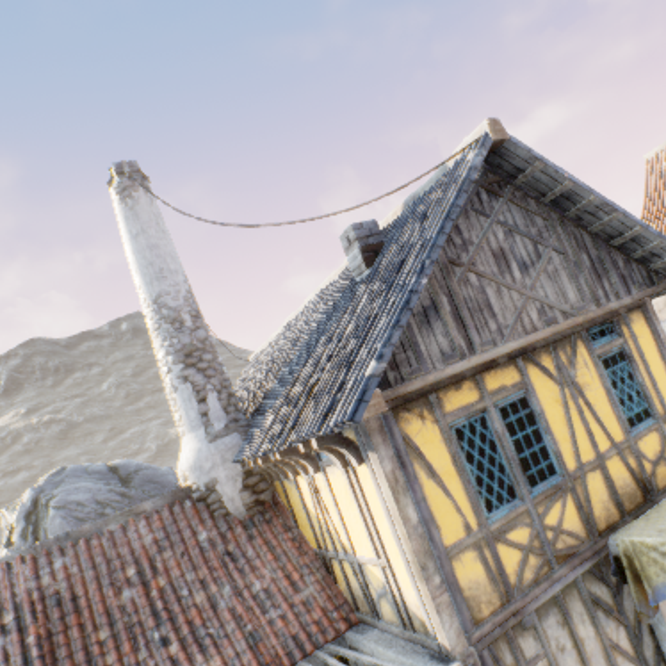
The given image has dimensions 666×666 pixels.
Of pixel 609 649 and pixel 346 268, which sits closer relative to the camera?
pixel 609 649

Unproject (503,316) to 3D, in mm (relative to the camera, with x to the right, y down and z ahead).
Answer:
(2372, -238, 7600)

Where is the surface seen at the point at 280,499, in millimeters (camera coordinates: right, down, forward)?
(-881, 3029, 10670)

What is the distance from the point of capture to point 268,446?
27.6 ft

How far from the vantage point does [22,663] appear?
27.2ft

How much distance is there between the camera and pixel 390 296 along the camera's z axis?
23.4 ft

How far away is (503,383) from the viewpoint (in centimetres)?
761

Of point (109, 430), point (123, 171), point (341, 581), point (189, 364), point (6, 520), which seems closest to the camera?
point (341, 581)

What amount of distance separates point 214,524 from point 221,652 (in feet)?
7.24

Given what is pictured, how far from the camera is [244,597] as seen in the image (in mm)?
9199

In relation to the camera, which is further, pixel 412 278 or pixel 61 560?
pixel 61 560

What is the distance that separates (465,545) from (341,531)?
2295 mm

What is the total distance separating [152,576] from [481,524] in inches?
218

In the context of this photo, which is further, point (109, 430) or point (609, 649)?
point (109, 430)

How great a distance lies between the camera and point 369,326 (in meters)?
7.13

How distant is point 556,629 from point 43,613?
23.8 ft

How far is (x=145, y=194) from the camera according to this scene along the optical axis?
11.8 meters

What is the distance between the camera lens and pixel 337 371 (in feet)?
23.8

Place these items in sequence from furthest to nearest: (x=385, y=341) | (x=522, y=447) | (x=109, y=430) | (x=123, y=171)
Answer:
1. (x=109, y=430)
2. (x=123, y=171)
3. (x=522, y=447)
4. (x=385, y=341)

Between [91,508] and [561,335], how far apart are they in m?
13.8

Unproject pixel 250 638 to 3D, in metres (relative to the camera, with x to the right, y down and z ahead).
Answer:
(-1.14, 4.45, 8.62)

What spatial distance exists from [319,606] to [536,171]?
734cm

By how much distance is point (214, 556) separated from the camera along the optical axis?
32.1 feet
